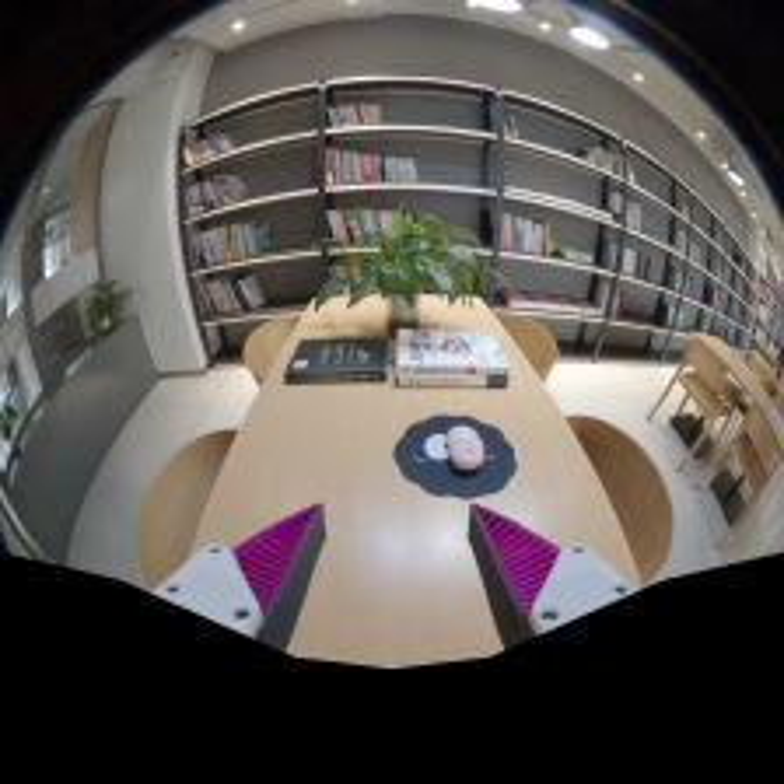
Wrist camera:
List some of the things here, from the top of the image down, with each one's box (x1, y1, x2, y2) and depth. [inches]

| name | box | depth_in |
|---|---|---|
| white book | [399, 158, 416, 182] | 64.4 |
| green potted plant | [315, 210, 511, 329] | 26.2 |
| white book | [238, 276, 266, 308] | 82.4 |
| wooden table | [192, 298, 640, 665] | 14.1 |
| wooden chair | [497, 312, 560, 382] | 41.9 |
| wooden chair | [242, 318, 298, 385] | 41.3 |
| white book | [396, 329, 511, 374] | 29.1 |
| black book | [284, 340, 388, 385] | 29.3 |
| black scalloped mat | [392, 416, 518, 500] | 19.3 |
| pink computer mouse | [448, 427, 483, 472] | 19.9 |
| wooden chair | [136, 430, 238, 588] | 19.4 |

